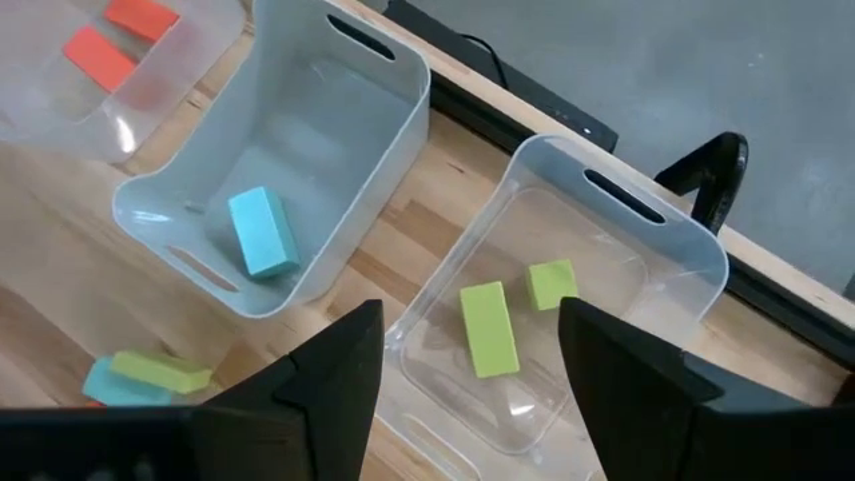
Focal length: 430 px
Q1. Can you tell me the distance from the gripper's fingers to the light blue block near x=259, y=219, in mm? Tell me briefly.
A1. approx 251 mm

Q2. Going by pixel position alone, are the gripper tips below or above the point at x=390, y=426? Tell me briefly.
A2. The gripper tips appear above the point at x=390, y=426 in the 2D image.

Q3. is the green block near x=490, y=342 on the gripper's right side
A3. Yes.

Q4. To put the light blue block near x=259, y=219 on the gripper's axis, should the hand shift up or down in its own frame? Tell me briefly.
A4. Shift down.

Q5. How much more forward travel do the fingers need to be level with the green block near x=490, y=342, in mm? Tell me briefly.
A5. Approx. 151 mm.

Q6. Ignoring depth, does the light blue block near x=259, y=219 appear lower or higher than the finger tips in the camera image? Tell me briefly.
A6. In the camera image, the light blue block near x=259, y=219 appears higher than the finger tips.

